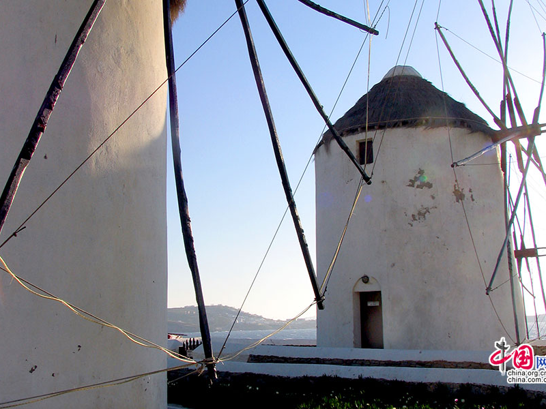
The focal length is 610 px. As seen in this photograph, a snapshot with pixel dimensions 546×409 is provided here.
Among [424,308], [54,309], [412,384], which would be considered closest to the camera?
[54,309]

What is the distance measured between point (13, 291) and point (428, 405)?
501cm

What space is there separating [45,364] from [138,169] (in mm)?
1824

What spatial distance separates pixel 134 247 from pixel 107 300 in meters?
0.56

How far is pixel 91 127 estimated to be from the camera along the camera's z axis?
4.18m

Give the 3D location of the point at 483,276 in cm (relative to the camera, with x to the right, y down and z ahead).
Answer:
(411, 141, 1197)

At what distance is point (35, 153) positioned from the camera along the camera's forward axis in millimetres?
3576

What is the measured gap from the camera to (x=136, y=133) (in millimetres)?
4916

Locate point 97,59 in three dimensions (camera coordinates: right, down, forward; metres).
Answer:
(-1.24, -1.02, 4.29)

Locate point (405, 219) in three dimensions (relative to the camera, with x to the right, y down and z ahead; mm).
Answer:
(2641, 294, 12235)

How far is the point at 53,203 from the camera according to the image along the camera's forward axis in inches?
146

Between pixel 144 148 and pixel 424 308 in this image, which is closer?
pixel 144 148

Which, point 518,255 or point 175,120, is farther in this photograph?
point 518,255

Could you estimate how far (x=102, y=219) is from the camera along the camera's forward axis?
14.0 ft

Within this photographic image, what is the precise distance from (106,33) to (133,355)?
7.81 ft

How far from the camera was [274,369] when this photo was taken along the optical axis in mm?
9368

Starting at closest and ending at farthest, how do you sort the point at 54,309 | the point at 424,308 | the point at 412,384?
the point at 54,309, the point at 412,384, the point at 424,308

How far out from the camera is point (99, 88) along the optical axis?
14.1 ft

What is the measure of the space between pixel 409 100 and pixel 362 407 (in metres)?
8.19

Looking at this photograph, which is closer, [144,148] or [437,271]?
[144,148]

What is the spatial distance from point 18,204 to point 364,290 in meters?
9.63

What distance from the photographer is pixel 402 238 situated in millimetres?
12141

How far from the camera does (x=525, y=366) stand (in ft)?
26.9
